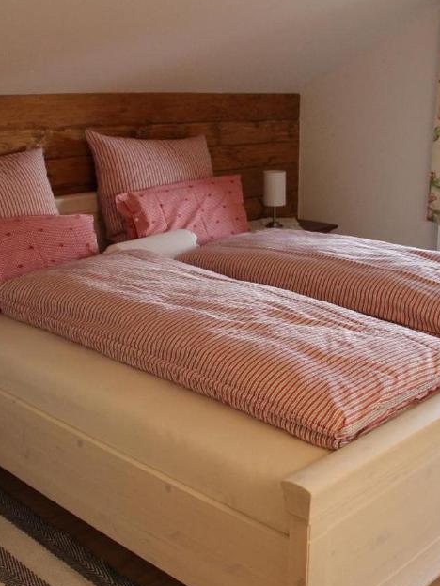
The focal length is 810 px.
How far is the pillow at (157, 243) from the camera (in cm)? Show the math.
Edge pixels: (106, 253), (194, 233)
Physical size ≈ 36.0 cm
Size in the image = √((194 - 106)² + (253 - 233)²) = 90 px
Distance = focal length · physical size / size in the image = 810 · 36.0 / 90 = 324.0 cm
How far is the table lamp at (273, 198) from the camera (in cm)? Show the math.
Edge pixels: (275, 169), (275, 228)
Physical size ≈ 29.3 cm
Size in the image = 228 - 169 = 59 px
Distance = focal length · physical size / size in the image = 810 · 29.3 / 59 = 402.3 cm
